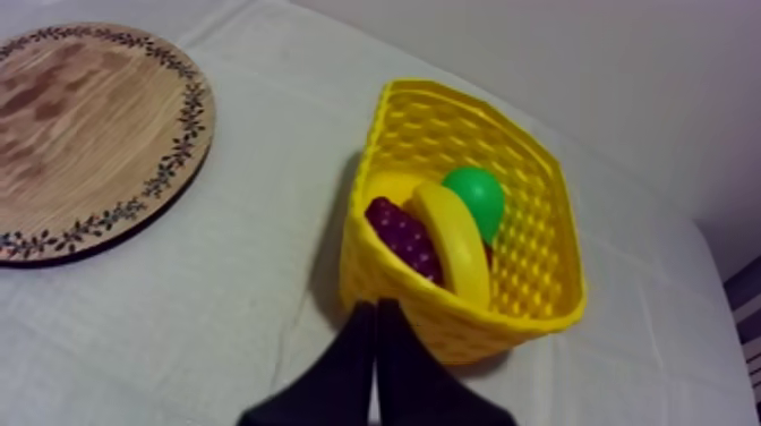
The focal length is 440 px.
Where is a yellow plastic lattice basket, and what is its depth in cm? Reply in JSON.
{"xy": [515, 324], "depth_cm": 24.4}
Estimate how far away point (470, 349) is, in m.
0.28
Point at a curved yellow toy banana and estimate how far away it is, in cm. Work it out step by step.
Location: (454, 244)
Edge pixels: (438, 254), (480, 237)
Size in pixels = √((480 - 438)² + (254 - 237)²) = 45 px
Real size ≈ 3.5 cm
Depth = focal length × real size / size in pixels = 440 × 3.5 / 45 = 34.2 cm
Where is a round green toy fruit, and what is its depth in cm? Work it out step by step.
Location: (475, 196)
Edge pixels: (460, 167), (500, 223)
Size in pixels = √((500 - 460)² + (223 - 167)²) = 69 px
Real size ≈ 6.4 cm
Depth = focal length × real size / size in pixels = 440 × 6.4 / 69 = 40.8 cm
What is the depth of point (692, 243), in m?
0.68
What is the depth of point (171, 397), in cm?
23.1
